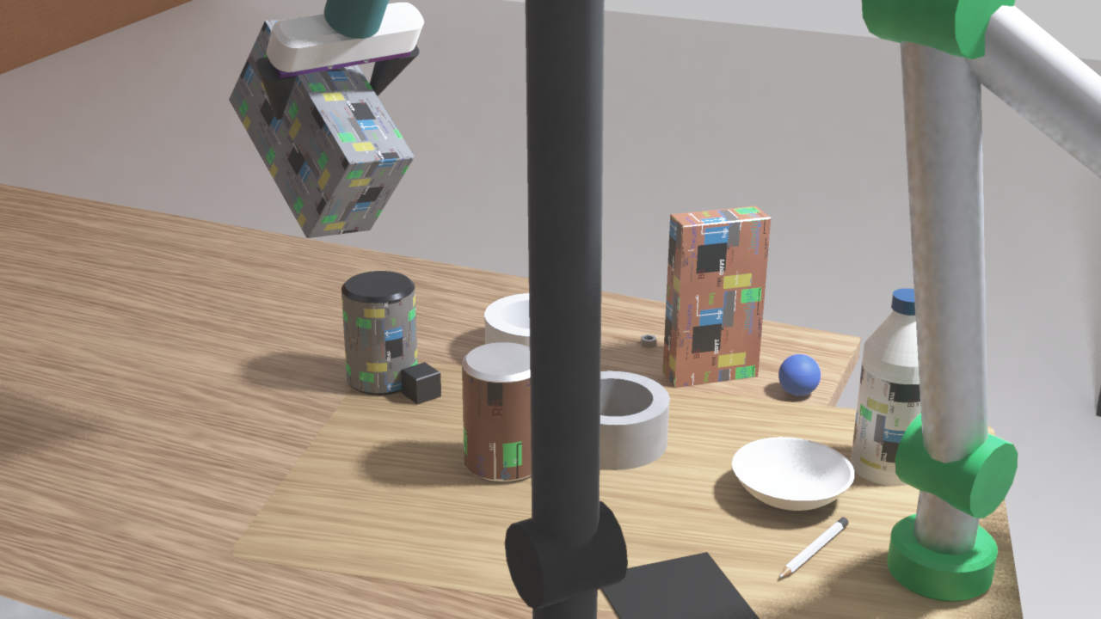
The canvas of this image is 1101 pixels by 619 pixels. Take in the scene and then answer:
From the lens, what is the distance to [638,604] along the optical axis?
3.522 feet

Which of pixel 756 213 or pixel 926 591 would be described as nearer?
pixel 926 591

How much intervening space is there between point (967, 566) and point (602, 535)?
34.9cm

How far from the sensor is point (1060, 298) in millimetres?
3172

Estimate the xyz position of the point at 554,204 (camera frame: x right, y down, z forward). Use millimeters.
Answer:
(2, -61, 787)

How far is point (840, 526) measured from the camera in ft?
3.83

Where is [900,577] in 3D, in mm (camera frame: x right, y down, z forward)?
(282, 216, 1097)

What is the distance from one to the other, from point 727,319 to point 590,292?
0.60 meters

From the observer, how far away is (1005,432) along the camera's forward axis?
260.0cm

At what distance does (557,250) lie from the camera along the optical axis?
79.8 centimetres

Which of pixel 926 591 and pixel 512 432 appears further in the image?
pixel 512 432

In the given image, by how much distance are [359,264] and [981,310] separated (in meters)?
0.91

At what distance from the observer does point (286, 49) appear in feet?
3.51

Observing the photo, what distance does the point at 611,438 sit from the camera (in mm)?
1247

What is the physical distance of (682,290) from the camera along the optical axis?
1.36m

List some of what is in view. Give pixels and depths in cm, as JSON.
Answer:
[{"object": "box", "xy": [715, 295], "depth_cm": 137.7}]

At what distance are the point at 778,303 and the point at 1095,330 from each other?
694 mm

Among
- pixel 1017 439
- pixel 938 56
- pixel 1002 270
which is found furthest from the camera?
pixel 1002 270
